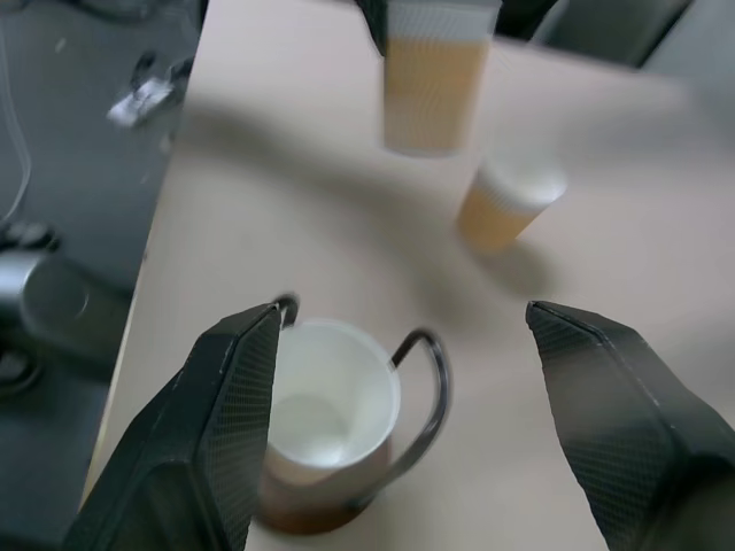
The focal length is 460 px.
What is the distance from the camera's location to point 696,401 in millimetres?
64

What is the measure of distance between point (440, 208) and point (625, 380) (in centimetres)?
37.9

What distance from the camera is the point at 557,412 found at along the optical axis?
0.288 ft

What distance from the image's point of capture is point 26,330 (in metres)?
0.384

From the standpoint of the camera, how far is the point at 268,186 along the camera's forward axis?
1.323 ft

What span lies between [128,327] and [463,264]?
27.3 centimetres

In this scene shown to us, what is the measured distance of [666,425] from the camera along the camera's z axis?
6.1cm

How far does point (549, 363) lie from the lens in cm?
9.2

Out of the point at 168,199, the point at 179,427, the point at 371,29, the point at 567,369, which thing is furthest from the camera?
the point at 168,199

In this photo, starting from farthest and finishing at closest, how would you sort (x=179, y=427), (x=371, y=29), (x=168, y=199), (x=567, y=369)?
1. (x=168, y=199)
2. (x=371, y=29)
3. (x=567, y=369)
4. (x=179, y=427)

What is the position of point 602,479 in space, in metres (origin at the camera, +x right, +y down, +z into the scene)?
(0.039, 0.033, 0.073)

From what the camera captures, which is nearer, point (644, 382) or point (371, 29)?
point (644, 382)

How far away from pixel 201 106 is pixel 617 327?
451 millimetres

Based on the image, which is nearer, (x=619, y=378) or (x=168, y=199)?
(x=619, y=378)

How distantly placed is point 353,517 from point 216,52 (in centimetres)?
48.0

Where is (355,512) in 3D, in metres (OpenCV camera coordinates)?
(-0.004, 0.140, 0.264)

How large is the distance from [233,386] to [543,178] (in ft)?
1.189

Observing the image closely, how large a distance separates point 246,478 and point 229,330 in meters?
0.025

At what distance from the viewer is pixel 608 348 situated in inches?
2.92

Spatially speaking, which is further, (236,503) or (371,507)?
(371,507)

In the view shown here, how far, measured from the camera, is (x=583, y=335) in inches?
3.15

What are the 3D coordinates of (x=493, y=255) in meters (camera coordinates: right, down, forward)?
(0.122, -0.018, 0.422)

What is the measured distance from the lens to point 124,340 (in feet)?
0.985
